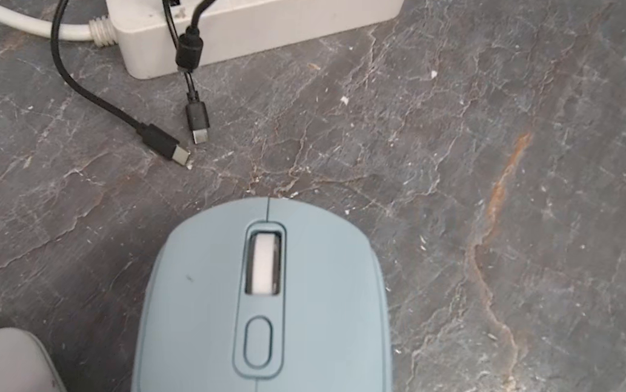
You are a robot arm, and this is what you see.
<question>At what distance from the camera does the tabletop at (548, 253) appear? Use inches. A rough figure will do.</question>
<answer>about 8 in</answer>
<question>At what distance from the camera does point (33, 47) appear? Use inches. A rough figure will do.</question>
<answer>about 8 in</answer>
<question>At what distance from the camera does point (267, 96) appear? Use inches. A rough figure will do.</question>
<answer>about 8 in</answer>
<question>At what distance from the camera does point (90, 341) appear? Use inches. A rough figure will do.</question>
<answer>about 6 in</answer>
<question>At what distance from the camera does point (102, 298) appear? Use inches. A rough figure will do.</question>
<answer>about 6 in</answer>
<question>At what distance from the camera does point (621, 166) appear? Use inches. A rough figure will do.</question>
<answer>about 9 in</answer>
